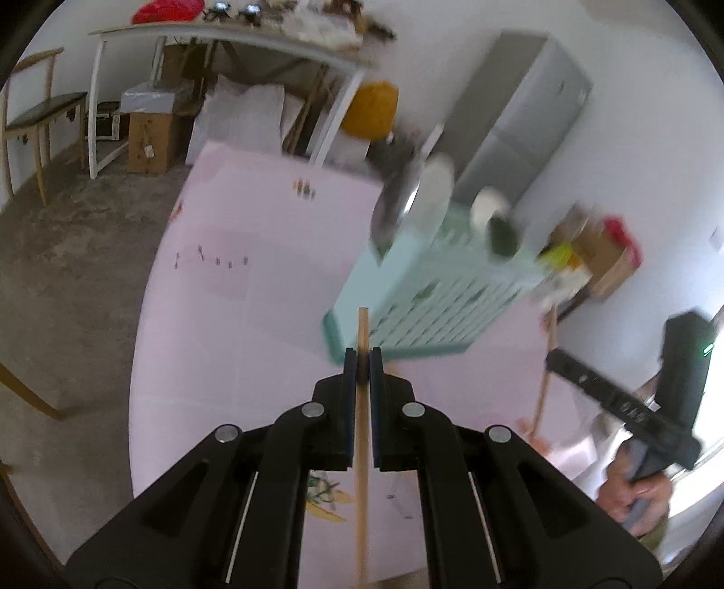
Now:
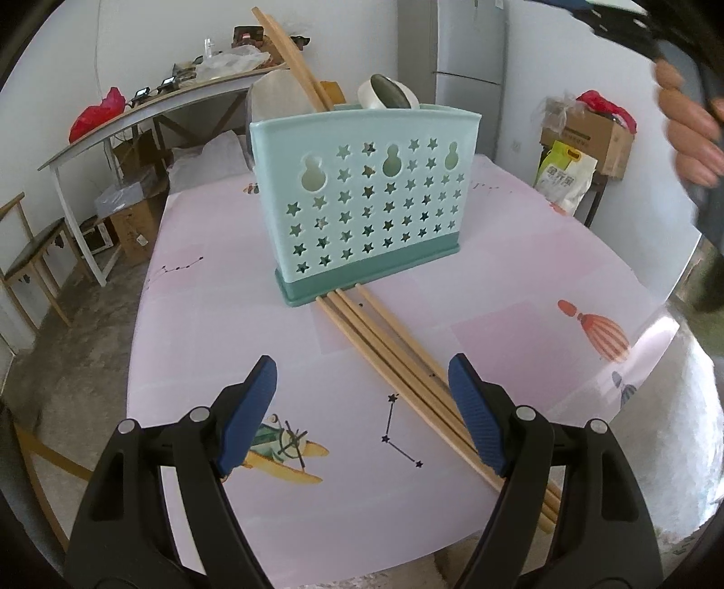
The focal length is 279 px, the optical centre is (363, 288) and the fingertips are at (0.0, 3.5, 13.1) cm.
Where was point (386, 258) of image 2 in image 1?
[419, 349]
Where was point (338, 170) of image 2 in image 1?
[443, 292]
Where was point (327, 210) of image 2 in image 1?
[414, 314]
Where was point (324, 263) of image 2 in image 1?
[380, 343]
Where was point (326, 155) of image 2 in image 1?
[445, 281]
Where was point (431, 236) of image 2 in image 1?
[455, 342]
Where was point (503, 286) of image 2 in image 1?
[486, 396]
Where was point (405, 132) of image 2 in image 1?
[499, 277]
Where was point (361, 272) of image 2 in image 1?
[399, 354]
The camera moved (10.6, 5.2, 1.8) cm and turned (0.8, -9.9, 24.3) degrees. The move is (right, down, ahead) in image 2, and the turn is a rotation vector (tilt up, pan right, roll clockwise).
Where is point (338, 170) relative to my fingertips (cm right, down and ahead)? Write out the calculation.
In image 1: (443, 292)
Lens distortion: small
Without the rotation = (443, 292) rotated by (-0.8, 9.9, -24.3) degrees = (492, 250)
Disparity in x = 492 - 338 = 154 px
Pixels from centre = 492 - 363 = 129 px
Depth = (focal length * move right - pixels from centre * move ahead) / disparity = (279 * 10.6 - 129 * 1.8) / 154 = (2957.4 - 232.2) / 154 = 2725.2 / 154 = 17.7 cm
Right of the camera: about -1.7 cm
Down from the camera: about -8.0 cm
From the fingertips = (right, down, depth) - fingertips = (-1.7, -8.0, 17.7) - (0.0, 3.5, 13.1) = (-1.7, -11.5, 4.6) cm
If I closed now, would that point be between the fingertips? no
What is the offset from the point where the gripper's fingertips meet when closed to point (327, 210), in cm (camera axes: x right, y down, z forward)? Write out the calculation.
In image 1: (414, 314)
Lens distortion: small
Without the rotation = (414, 314) rotated by (-0.8, 9.9, -24.3) degrees = (472, 284)
Disparity in x = 472 - 327 = 145 px
Pixels from centre = 472 - 363 = 109 px
Depth = (focal length * move right - pixels from centre * move ahead) / disparity = (279 * 10.6 - 109 * 1.8) / 145 = (2957.4 - 196.2) / 145 = 2761.2 / 145 = 19.0 cm
Right of the camera: about -2.5 cm
Down from the camera: about -5.5 cm
From the fingertips = (right, down, depth) - fingertips = (-2.5, -5.5, 19.0) - (0.0, 3.5, 13.1) = (-2.5, -9.0, 5.9) cm
If I closed now, would that point be between the fingertips? no
